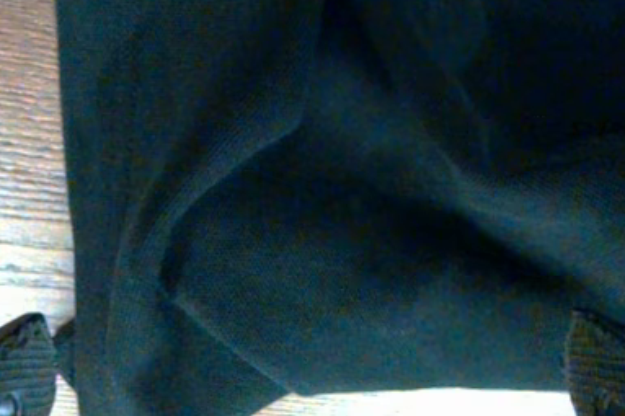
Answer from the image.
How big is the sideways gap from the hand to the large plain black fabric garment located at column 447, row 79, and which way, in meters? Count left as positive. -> -0.036
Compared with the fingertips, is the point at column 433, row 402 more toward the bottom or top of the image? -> bottom
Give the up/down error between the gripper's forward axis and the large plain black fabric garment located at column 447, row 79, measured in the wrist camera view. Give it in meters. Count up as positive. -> 0.029
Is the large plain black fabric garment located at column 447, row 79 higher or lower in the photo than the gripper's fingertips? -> higher
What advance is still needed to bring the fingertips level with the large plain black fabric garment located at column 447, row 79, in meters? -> 0.061
